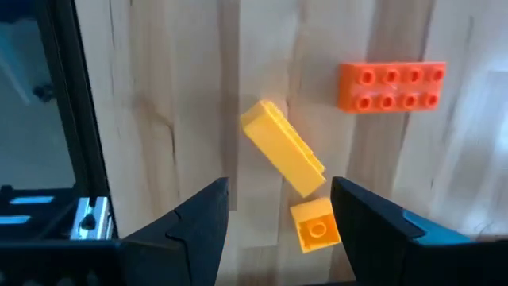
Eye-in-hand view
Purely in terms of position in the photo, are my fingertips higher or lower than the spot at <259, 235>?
Higher.
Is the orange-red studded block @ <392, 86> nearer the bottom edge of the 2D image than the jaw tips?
Nope.
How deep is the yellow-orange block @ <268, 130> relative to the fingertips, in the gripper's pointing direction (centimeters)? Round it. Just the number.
6
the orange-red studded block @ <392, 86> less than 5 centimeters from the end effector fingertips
Nope.
